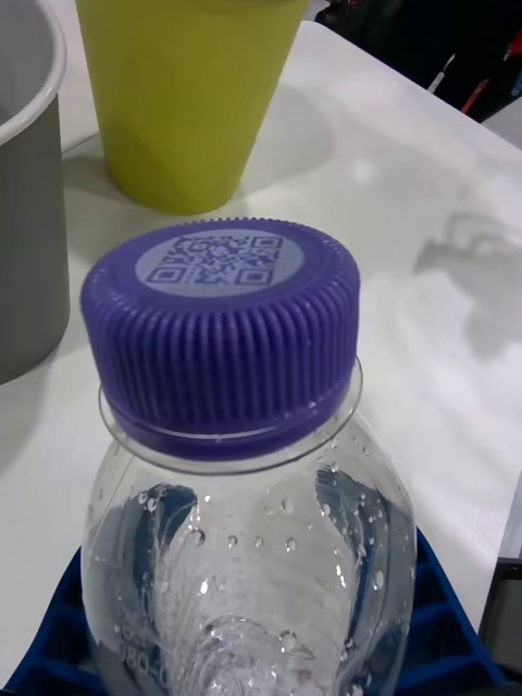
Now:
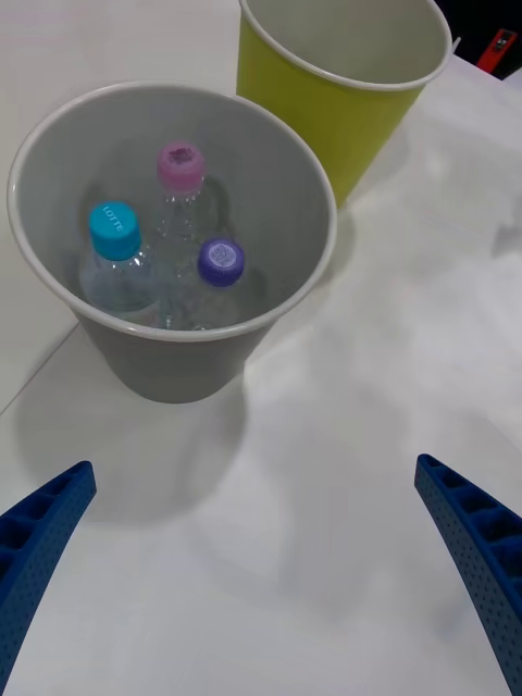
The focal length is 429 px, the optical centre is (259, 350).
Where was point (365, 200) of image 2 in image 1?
[268, 194]
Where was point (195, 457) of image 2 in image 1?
out of view
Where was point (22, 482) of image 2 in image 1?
out of view
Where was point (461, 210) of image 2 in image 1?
[383, 219]
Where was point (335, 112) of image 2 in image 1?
[162, 27]
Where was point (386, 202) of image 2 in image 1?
[293, 199]
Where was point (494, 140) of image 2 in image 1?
[433, 157]
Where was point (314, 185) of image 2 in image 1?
[49, 60]
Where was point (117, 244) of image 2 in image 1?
out of view
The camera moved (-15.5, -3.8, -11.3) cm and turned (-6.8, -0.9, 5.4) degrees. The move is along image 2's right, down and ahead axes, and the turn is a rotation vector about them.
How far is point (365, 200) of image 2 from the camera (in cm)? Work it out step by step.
Match in image 1: (268, 194)
Lens distortion: small
Corrected for the turn = (268, 194) rotated by (6.8, 0.9, -5.4) degrees = (257, 133)
Shift in x = 257 − 365 = -108 px
Pixels from centre = 257 − 259 = -2 px
Depth = (focal length × move right − pixels from centre × move ahead) ÷ shift = (429 × (-15.5) − (-2) × (-11.3)) ÷ (-108) = (-6649.5 − 22.6) ÷ (-108) = -6672.1 ÷ (-108) = 61.8 cm
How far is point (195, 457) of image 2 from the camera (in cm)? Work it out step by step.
Match in image 1: out of view, so can't triangulate
Depth ≈ 43.4 cm
